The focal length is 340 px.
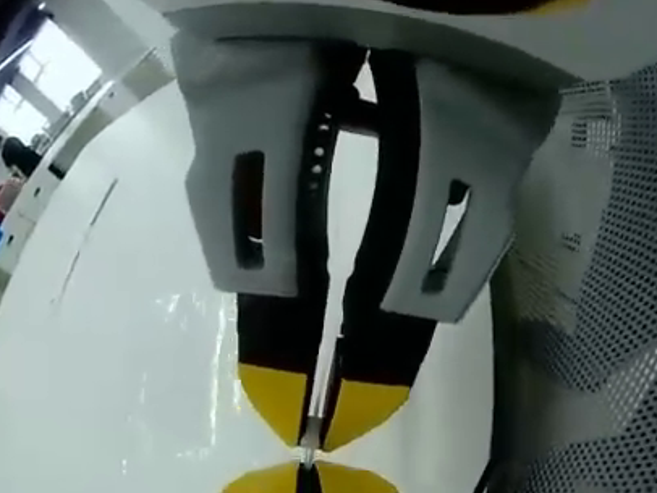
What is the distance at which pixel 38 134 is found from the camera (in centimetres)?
343.7

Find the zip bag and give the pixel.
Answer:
(326, 383)

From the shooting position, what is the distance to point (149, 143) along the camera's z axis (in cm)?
60.1

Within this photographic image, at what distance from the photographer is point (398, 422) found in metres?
0.17

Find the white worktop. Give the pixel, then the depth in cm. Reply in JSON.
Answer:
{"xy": [99, 448], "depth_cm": 22.8}

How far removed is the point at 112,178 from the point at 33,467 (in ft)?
1.84

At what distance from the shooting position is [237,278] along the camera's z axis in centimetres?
9.0

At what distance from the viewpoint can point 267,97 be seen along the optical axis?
0.07m

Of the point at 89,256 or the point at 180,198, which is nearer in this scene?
the point at 180,198

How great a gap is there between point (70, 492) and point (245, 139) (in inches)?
15.55

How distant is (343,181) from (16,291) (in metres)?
0.90

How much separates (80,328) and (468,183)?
1.515ft

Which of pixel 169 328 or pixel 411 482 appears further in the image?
pixel 169 328

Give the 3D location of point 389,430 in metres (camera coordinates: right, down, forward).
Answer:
(0.035, 0.098, 0.164)

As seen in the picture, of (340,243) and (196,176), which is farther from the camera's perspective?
(340,243)

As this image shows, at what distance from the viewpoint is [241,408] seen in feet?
0.67

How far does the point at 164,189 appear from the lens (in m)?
0.44

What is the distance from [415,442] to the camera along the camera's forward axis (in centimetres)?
15.5

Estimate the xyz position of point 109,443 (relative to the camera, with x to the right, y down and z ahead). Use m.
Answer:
(-0.202, 0.175, 0.228)
